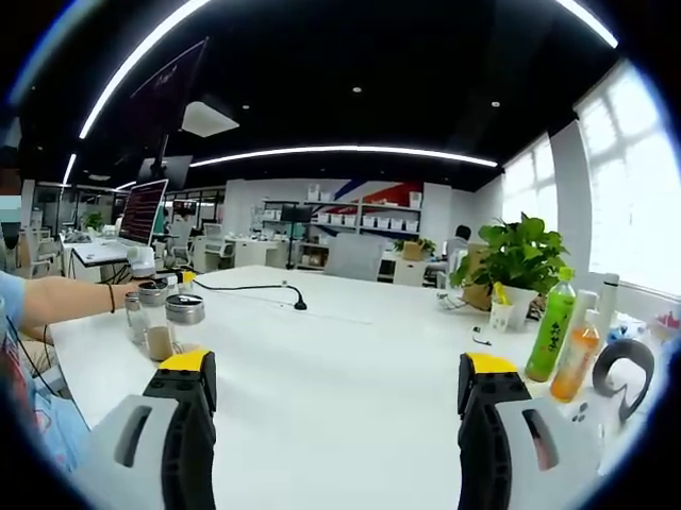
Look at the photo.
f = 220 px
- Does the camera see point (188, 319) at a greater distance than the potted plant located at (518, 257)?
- no
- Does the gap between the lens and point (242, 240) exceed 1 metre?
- yes
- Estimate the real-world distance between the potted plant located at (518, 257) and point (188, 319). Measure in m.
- Best guess: 0.75 metres.
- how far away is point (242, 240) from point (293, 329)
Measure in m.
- About 3.42 metres apart.
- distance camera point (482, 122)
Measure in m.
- 2.25 metres, roughly.
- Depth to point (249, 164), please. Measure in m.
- Depth: 4.92 metres.
